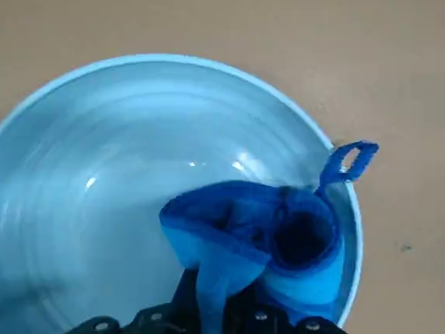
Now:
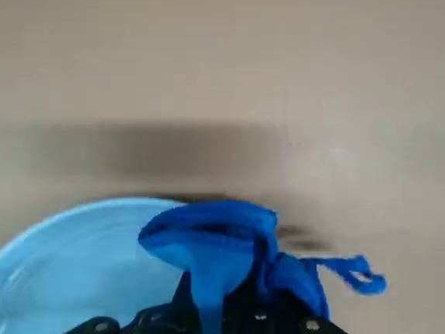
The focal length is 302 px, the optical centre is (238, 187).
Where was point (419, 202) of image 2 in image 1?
[434, 46]
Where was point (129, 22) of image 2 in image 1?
out of view
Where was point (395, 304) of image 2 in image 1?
[417, 160]
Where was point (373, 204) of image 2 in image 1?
[387, 54]
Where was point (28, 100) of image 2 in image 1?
out of view
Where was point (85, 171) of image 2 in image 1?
[72, 51]
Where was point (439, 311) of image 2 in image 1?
out of view
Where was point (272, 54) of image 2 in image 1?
out of view
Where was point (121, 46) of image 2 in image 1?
out of view
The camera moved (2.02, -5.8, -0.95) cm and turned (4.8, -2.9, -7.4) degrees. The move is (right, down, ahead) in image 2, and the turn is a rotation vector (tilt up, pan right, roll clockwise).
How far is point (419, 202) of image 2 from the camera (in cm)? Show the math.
Same point in image 1: (434, 46)
Lens distortion: small
Corrected for the turn = (434, 46) rotated by (-4.8, 2.9, 7.4) degrees = (465, 98)
Shift in y = 98 - 202 = -104 px
Pixels from centre = 98 - 187 = -89 px
Depth = (focal length * move down - pixels from centre * move ahead) / shift = (302 * (-5.8) - (-89) * (-0.95)) / (-104) = (-1751.6 - 84.55) / (-104) = -1836.15 / (-104) = 17.7 cm
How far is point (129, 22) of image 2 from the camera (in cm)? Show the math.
Same point in image 1: out of view, so can't triangulate
Depth ~ 16.6 cm
